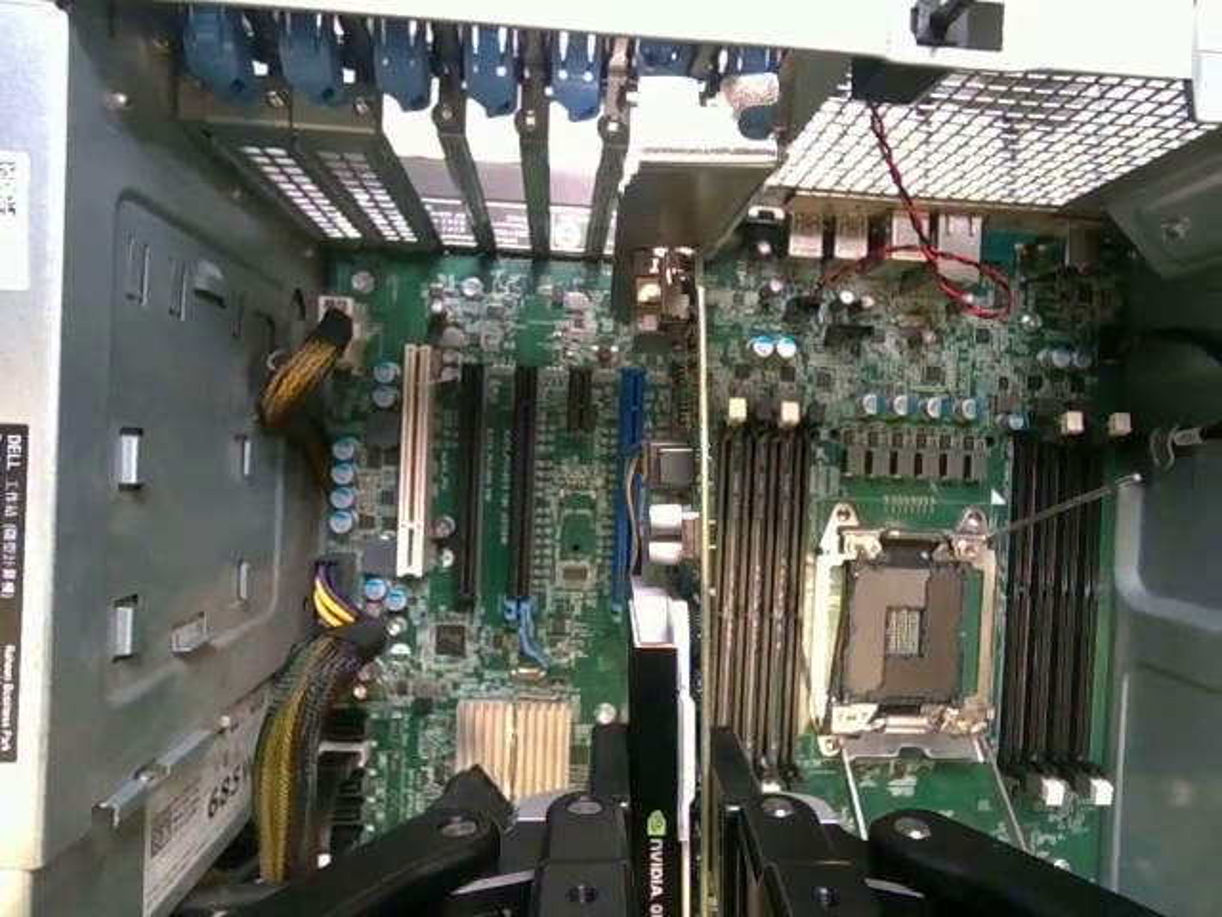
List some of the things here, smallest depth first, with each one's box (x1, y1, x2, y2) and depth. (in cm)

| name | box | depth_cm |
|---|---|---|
| blue plastic latch | [277, 11, 346, 105] | 16.5 |
| blue plastic latch | [183, 6, 256, 99] | 16.5 |
| blue plastic latch | [372, 19, 432, 111] | 16.7 |
| blue plastic latch | [464, 25, 517, 117] | 17.0 |
| blue plastic latch | [552, 32, 603, 122] | 17.1 |
| blue plastic latch | [634, 40, 697, 76] | 18.0 |
| blue plastic latch | [724, 48, 783, 139] | 18.2 |
| black yellow cable bundle | [254, 617, 386, 883] | 21.4 |
| black yellow cable bundle | [258, 309, 353, 481] | 22.6 |
| white expansion slot | [397, 344, 433, 577] | 28.0 |
| black memory slot | [456, 365, 485, 604] | 28.7 |
| black memory slot | [506, 367, 538, 600] | 28.8 |
| blue expansion slot | [611, 369, 647, 611] | 29.0 |
| green computer motherboard | [328, 229, 1123, 877] | 29.5 |
| black memory slot | [779, 432, 813, 781] | 29.9 |
| black memory slot | [754, 434, 787, 776] | 30.0 |
| black memory slot | [714, 432, 745, 726] | 30.0 |
| black memory slot | [1048, 443, 1085, 774] | 30.7 |
| black memory slot | [1069, 445, 1104, 770] | 30.8 |
| black memory slot | [999, 436, 1037, 776] | 30.9 |

